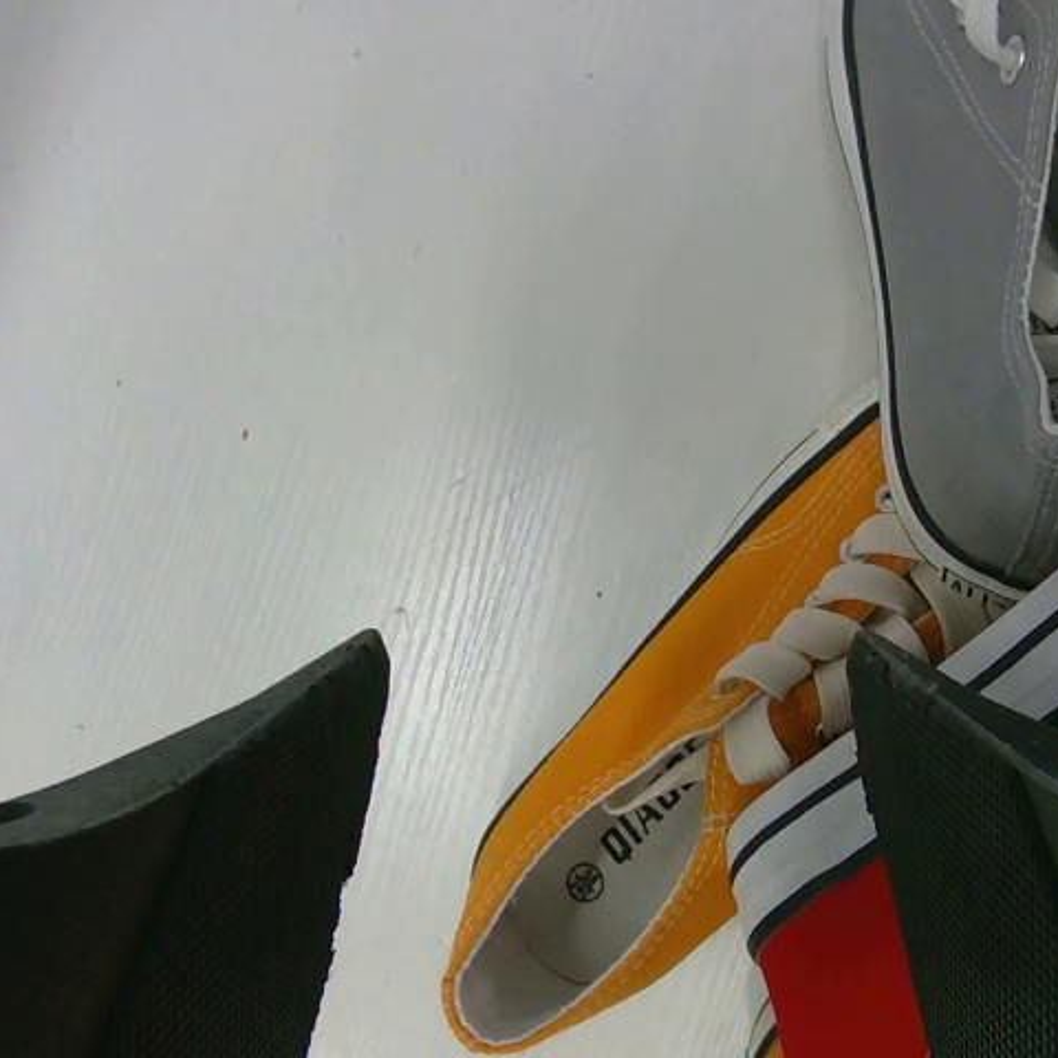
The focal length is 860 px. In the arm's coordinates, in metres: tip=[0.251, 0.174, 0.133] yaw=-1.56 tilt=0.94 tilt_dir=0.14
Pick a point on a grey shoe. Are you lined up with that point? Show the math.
Grey shoe: pixel (981, 309)
Going straight down, the gripper lands at: (673, 626)
Offset right in the picture ≈ 0.072 m
Offset up in the picture ≈ 0.068 m
Picture right, in the arm's axes = (cos(yaw), sin(yaw)) = (cos(-1.56), sin(-1.56)) = (0.011, -1.000)
Picture up, in the arm's axes = (-sin(yaw), cos(yaw)) = (1.000, 0.011)
Move = offset right × picture right + offset up × picture up = 0.072 × (0.011, -1.000) + 0.068 × (1.000, 0.011) = (0.069, -0.071) m
Goal = tip + move = (0.251, 0.174) + (0.069, -0.071) = (0.320, 0.103) m
Length of the move = √(0.069² + (-0.071)²) = 0.099 m
Lined up (within 0.02 m)? 0.099 ≥ 0.02, so no
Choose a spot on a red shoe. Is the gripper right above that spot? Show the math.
Red shoe: pixel (845, 957)
Going straight down, the gripper lands at: (673, 626)
Offset right in the picture ≈ 0.040 m
Offset up in the picture ≈ -0.062 m
Picture right, in the arm's axes = (cos(yaw), sin(yaw)) = (cos(-1.56), sin(-1.56)) = (0.011, -1.000)
Picture up, in the arm's axes = (-sin(yaw), cos(yaw)) = (1.000, 0.011)
Move = offset right × picture right + offset up × picture up = 0.040 × (0.011, -1.000) + (-0.062) × (1.000, 0.011) = (-0.062, -0.041) m
Goal = tip + move = (0.251, 0.174) + (-0.062, -0.041) = (0.189, 0.133) m
Length of the move = √((-0.062)² + (-0.041)²) = 0.074 m
Lined up (within 0.02 m)? 0.074 ≥ 0.02, so no
